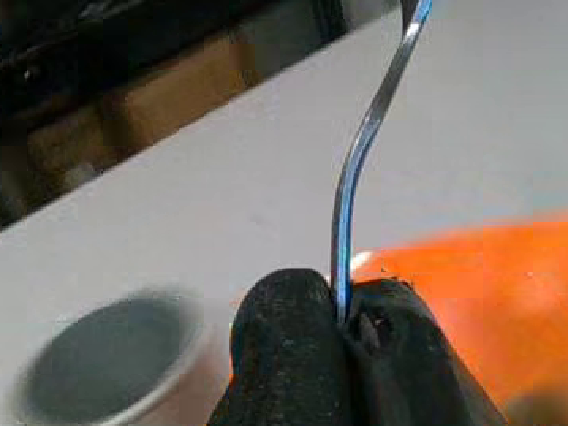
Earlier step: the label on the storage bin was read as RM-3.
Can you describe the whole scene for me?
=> A gripper with two dark fingers is holding a thin, shiny metal piece upright over a pale surface. A cup sits on the left and a bright orange object on the right, both blurry. Beyond the edge of the surface, the background is dark with some brown shapes.
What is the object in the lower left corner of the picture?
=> A cup, seen from above
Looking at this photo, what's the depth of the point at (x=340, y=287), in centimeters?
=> approximately 9.1 centimeters
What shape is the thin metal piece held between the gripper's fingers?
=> It is long and slender with a gentle S-like curve.
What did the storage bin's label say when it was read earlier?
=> The storage bin's label was read as RM-3.
